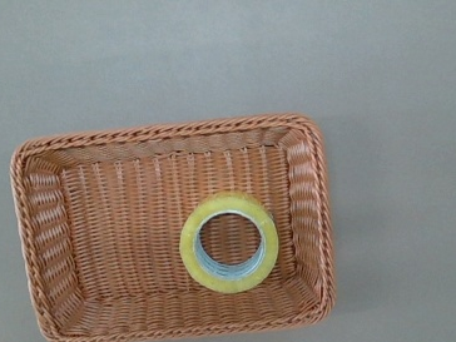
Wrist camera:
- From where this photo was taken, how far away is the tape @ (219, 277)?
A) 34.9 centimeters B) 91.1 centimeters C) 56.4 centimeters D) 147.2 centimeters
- C)
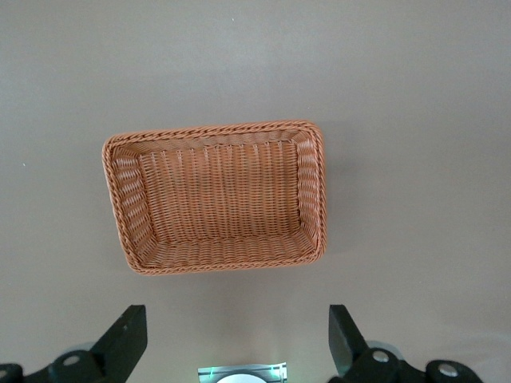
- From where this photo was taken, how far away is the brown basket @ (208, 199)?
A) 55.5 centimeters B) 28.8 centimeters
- A)
